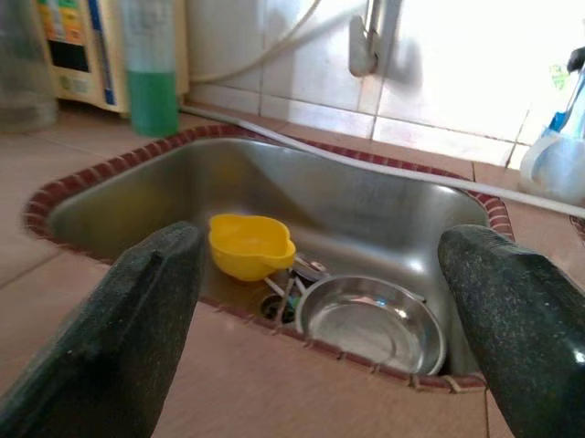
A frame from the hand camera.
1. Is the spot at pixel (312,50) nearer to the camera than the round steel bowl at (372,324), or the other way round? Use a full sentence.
Between the round steel bowl at (372,324) and the spot at pixel (312,50), the one more in the foreground is the round steel bowl at (372,324).
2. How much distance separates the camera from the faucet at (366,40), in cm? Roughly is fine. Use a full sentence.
From the lens, the faucet at (366,40) is about 45 cm away.
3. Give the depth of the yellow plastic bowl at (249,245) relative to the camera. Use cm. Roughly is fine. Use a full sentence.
Looking through the camera, the yellow plastic bowl at (249,245) is about 51 cm away.
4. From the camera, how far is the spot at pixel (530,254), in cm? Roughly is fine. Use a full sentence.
In this image, the depth of the spot at pixel (530,254) is roughly 7 cm.
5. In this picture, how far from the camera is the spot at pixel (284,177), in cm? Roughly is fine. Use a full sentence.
Measured from the camera, the spot at pixel (284,177) is 53 cm away.
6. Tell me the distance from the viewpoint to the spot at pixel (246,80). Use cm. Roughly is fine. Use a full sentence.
Seen from the camera, the spot at pixel (246,80) lies at a depth of 59 cm.
